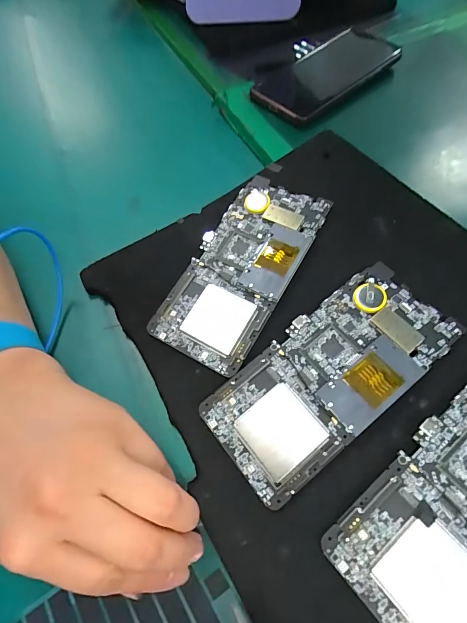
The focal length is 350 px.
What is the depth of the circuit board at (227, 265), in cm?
25.2
